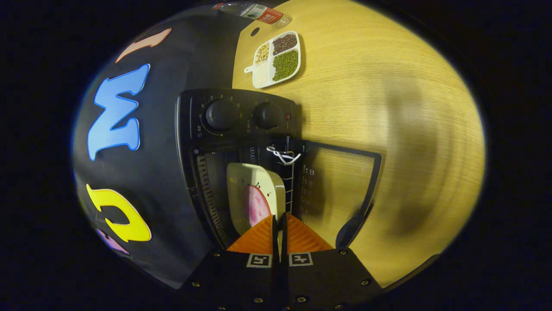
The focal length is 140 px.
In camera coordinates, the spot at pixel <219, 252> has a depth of 6.2 centimetres.
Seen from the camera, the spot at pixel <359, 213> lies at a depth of 16.7 centimetres.
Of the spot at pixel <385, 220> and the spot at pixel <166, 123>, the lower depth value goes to the spot at pixel <385, 220>.
